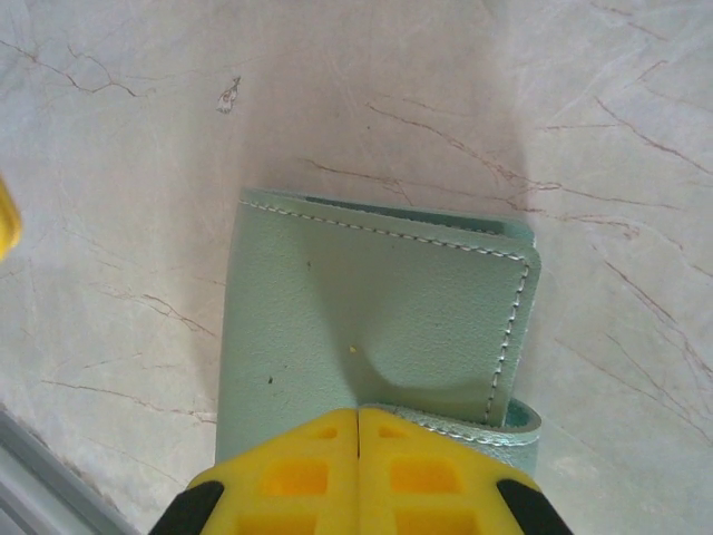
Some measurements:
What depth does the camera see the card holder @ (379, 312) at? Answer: about 9.5 centimeters
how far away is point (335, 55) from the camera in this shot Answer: about 11.1 centimeters
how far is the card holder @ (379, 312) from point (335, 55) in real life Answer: about 6.6 centimeters
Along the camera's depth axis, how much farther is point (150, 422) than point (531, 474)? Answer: about 6.4 centimeters
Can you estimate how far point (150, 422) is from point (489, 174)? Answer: about 14.3 centimeters
